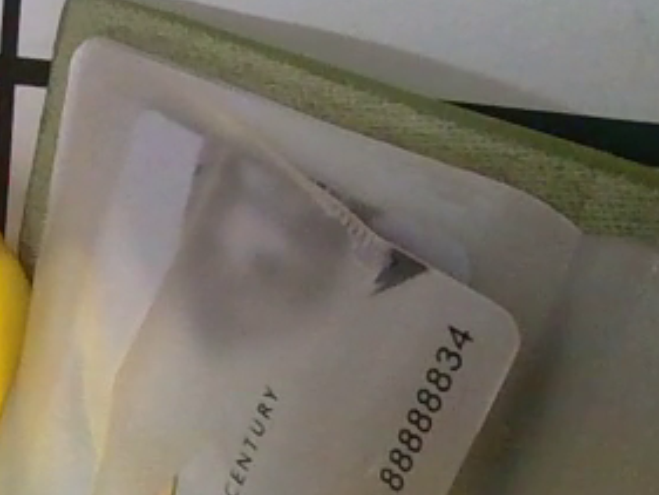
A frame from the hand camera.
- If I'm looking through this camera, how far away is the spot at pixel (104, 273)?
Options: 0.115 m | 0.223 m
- 0.115 m
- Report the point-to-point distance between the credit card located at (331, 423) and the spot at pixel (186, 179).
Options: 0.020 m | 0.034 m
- 0.034 m
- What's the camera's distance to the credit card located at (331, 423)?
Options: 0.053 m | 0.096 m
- 0.096 m
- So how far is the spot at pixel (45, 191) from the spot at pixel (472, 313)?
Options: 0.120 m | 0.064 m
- 0.064 m
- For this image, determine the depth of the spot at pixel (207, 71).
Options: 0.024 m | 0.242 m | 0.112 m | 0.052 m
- 0.112 m
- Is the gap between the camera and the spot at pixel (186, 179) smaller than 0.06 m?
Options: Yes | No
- No
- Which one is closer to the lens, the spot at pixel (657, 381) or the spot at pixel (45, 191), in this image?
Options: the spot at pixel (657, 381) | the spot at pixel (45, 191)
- the spot at pixel (657, 381)
